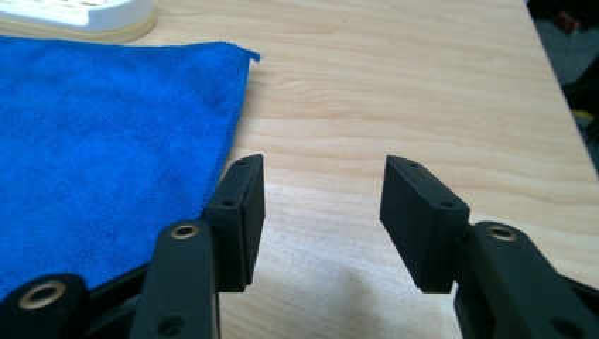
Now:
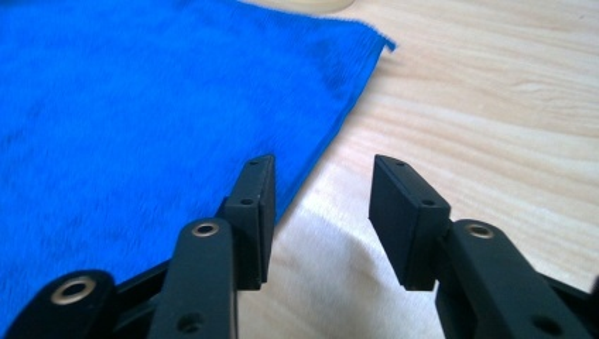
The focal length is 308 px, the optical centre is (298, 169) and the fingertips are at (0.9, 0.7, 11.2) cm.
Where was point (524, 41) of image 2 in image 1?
[295, 46]
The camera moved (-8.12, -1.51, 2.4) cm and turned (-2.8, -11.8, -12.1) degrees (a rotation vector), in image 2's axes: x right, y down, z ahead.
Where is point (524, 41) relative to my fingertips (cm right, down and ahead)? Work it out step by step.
Match in image 1: (295, 46)
Lens distortion: small
Without the rotation = (295, 46) rotated by (2.8, 11.8, 12.1) degrees = (389, 34)
Disparity in x = 389 - 524 = -135 px
Pixels from centre = 389 - 298 = 91 px
Depth = (focal length * move right - pixels from centre * move ahead) / disparity = (308 * (-8.12) - 91 * 2.4) / (-135) = (-2500.96 - 218.4) / (-135) = -2719.36 / (-135) = 20.1 cm
Right of the camera ≈ 14.9 cm
Down from the camera ≈ -8.4 cm
Offset = (right, down, depth) - fingertips = (14.9, -8.4, 20.1) - (0.9, 0.7, 11.2) = (14.0, -9.1, 8.9) cm
Between the fingers? no
